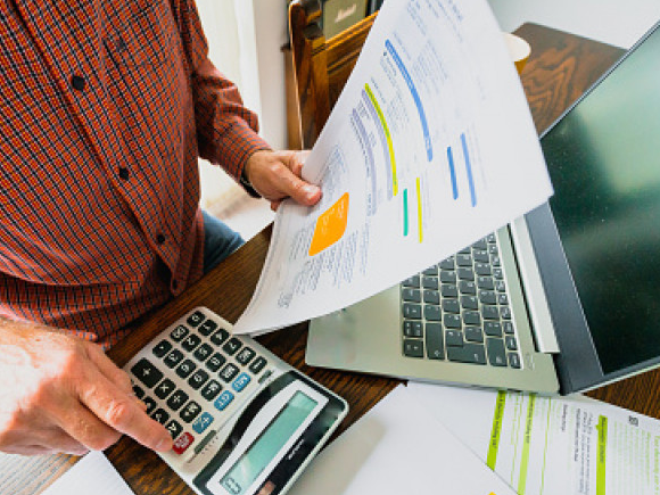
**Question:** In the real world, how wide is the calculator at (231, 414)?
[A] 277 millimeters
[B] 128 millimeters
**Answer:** B

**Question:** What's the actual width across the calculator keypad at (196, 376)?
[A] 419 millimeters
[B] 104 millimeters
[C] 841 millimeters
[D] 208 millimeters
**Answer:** B

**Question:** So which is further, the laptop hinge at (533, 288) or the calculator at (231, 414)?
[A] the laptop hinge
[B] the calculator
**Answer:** A

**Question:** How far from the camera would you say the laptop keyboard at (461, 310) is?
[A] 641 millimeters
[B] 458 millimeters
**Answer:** B

